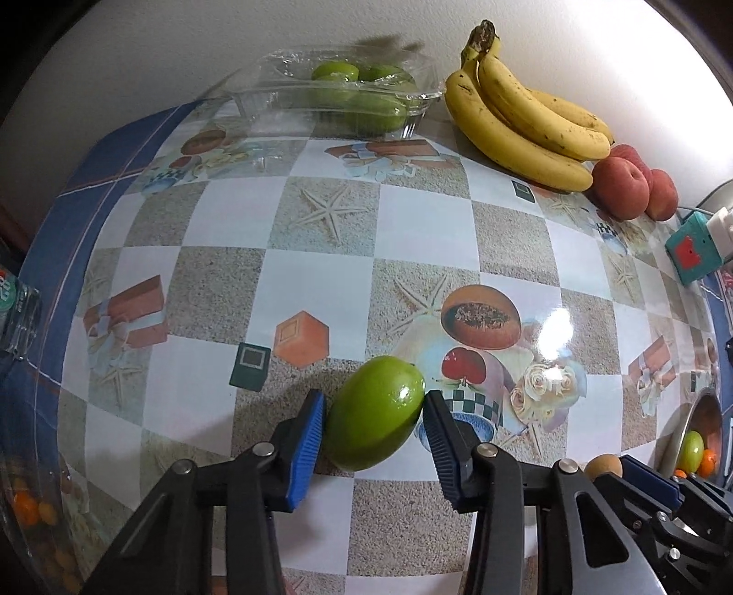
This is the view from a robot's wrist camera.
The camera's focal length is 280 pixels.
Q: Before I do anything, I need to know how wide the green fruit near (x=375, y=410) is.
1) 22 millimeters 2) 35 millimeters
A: 2) 35 millimeters
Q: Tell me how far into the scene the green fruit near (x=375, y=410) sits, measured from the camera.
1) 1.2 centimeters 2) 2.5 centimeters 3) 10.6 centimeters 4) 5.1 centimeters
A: 3) 10.6 centimeters
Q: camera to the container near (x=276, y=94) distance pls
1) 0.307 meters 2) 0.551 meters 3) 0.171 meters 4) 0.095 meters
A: 3) 0.171 meters
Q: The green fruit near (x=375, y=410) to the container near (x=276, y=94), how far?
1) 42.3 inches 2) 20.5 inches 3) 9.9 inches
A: 3) 9.9 inches
